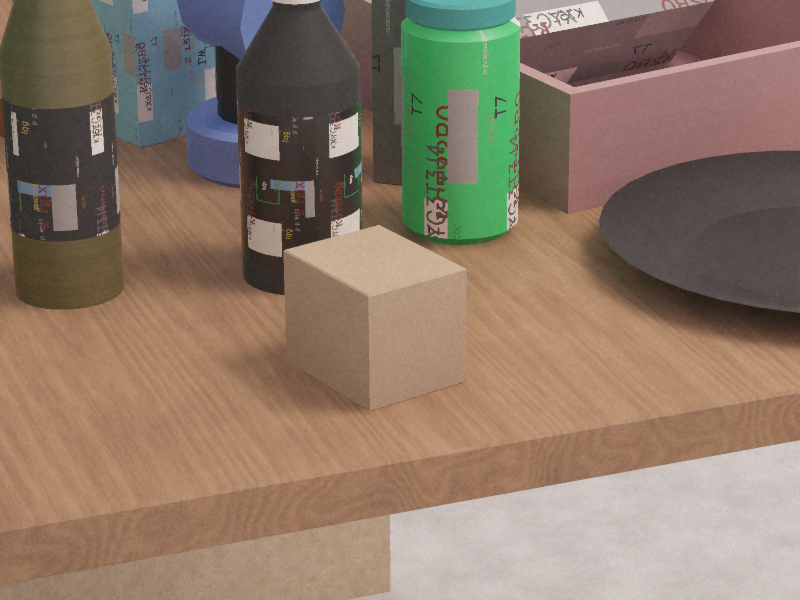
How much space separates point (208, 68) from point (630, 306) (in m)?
0.389

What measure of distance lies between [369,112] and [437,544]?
4.410 ft

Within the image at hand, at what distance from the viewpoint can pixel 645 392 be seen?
4.124 feet

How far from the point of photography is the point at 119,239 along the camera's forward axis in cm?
137.1

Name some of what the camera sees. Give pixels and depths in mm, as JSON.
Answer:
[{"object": "box", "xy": [375, 316], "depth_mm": 1220}]

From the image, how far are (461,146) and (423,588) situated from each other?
58.74 inches

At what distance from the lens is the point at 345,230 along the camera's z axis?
137.2cm

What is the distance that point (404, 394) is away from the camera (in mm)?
1247

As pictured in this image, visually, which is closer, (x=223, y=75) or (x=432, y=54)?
(x=432, y=54)

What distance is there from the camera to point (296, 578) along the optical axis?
2789 mm

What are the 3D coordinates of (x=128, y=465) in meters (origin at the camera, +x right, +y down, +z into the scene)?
(-0.129, 0.079, 1.186)

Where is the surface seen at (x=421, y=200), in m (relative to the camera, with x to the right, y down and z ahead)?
(0.012, -0.057, 1.436)

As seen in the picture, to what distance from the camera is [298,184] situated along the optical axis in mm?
1350

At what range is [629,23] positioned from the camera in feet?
5.479

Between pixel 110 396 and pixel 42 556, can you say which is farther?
pixel 110 396

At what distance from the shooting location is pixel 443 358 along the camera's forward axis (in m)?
1.255

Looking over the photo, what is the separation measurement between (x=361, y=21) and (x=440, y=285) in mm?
452

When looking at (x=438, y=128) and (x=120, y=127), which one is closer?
(x=438, y=128)
